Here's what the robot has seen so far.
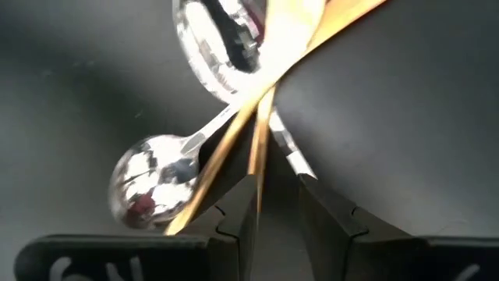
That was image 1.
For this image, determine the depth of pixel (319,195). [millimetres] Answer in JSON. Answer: {"estimate_mm": 81}
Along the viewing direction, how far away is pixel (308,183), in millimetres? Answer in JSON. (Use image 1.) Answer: {"estimate_mm": 92}
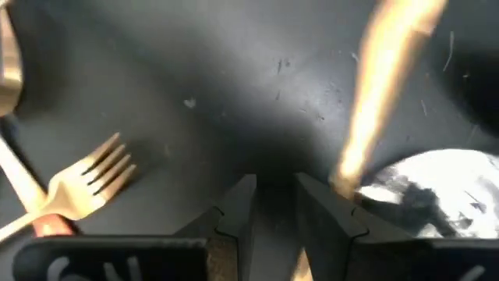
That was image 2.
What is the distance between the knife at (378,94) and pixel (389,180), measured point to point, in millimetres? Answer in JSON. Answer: {"estimate_mm": 37}
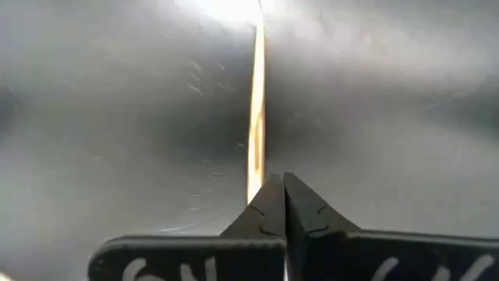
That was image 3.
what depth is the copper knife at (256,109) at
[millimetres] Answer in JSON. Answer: {"estimate_mm": 126}
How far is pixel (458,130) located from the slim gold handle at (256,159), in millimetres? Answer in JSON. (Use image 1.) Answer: {"estimate_mm": 104}
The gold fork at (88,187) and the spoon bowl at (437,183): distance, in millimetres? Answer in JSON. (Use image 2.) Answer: {"estimate_mm": 157}
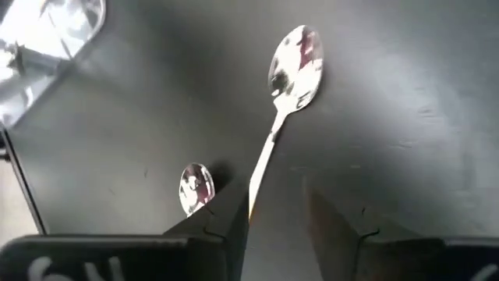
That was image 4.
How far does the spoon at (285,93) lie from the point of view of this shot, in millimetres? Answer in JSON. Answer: {"estimate_mm": 173}
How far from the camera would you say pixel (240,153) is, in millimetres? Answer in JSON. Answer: {"estimate_mm": 198}
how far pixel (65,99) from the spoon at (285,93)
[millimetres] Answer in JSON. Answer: {"estimate_mm": 270}
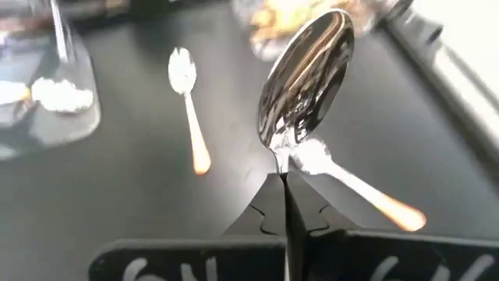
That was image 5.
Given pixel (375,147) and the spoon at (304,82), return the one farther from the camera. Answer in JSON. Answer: {"estimate": "pixel (375,147)"}
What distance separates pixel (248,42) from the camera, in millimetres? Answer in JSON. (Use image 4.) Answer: {"estimate_mm": 197}
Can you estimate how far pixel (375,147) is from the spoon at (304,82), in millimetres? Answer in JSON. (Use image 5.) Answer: {"estimate_mm": 298}
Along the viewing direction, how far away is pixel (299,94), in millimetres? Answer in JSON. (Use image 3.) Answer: {"estimate_mm": 126}
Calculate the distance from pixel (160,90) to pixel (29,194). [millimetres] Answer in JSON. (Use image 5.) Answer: {"estimate_mm": 197}
